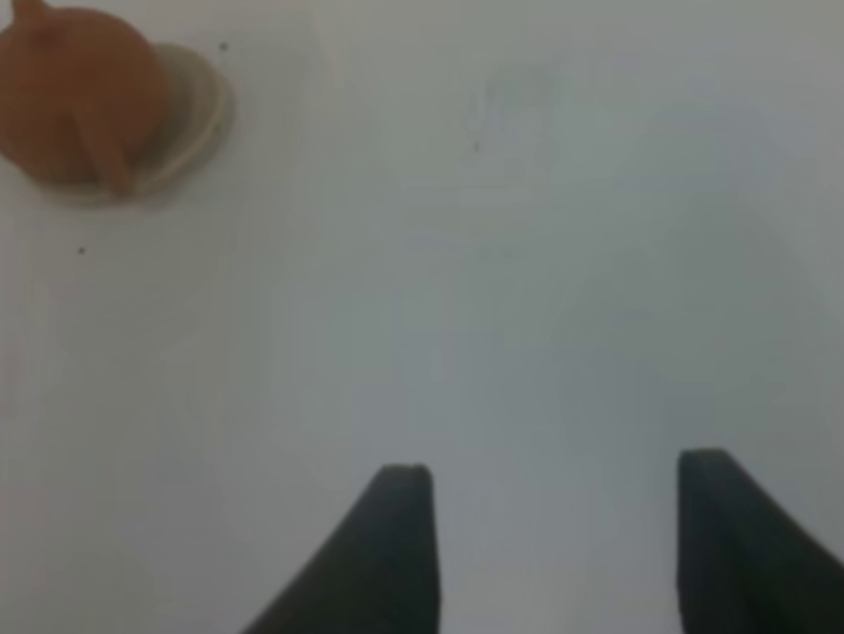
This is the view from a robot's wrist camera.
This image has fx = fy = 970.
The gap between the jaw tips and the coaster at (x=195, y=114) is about 44.6 cm.
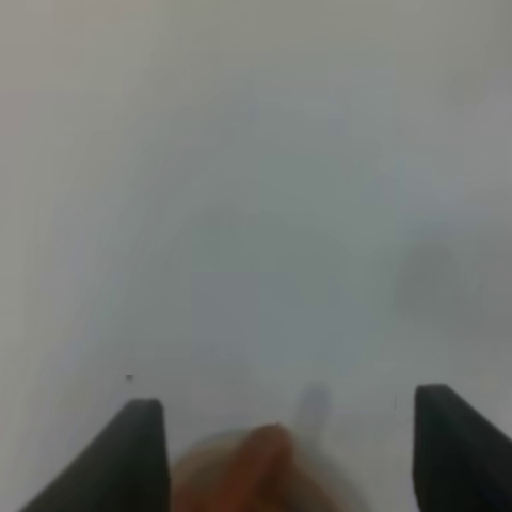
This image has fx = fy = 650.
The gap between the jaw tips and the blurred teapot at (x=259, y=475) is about 16.5 cm.
